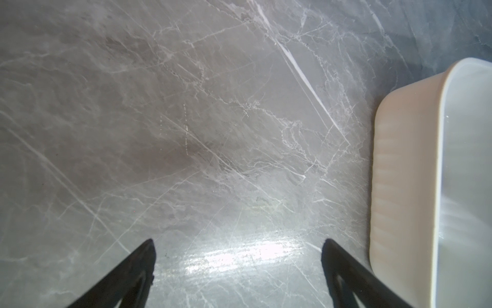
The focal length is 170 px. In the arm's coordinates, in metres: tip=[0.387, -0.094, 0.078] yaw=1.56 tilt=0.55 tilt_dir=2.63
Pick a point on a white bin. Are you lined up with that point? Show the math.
White bin: at (433, 165)
Going straight down, the gripper lands at: (219, 212)
Offset right in the picture ≈ 0.171 m
Offset up in the picture ≈ 0.040 m
Picture right, in the arm's axes = (cos(yaw), sin(yaw)) = (cos(1.56), sin(1.56)) = (0.011, 1.000)
Picture up, in the arm's axes = (-sin(yaw), cos(yaw)) = (-1.000, 0.011)
Move = offset right * picture right + offset up * picture up = 0.171 * (0.011, 1.000) + 0.040 * (-1.000, 0.011) = (-0.038, 0.171) m
New position = tip + move = (0.387, -0.094) + (-0.038, 0.171) = (0.349, 0.077) m
Length of the move = sqrt((-0.038)^2 + 0.171^2) = 0.175 m
Lined up (within 0.02 m)? 0.175 >= 0.02, so no
